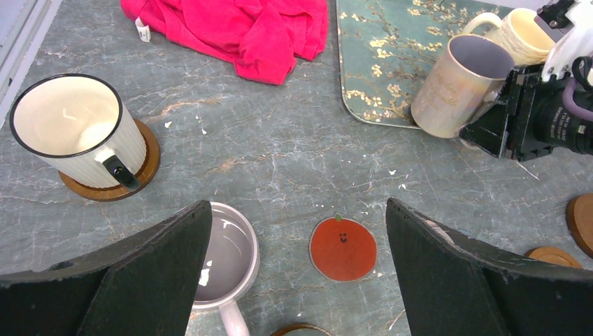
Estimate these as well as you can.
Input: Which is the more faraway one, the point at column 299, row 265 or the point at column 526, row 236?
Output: the point at column 526, row 236
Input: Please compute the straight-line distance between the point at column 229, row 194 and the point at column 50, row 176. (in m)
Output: 0.203 m
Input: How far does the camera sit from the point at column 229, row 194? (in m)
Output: 0.378 m
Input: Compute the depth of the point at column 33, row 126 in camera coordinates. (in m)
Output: 0.273 m
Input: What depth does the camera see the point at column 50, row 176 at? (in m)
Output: 0.346 m
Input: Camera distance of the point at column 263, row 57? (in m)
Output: 0.418 m
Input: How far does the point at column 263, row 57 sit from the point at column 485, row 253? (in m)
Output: 0.394 m
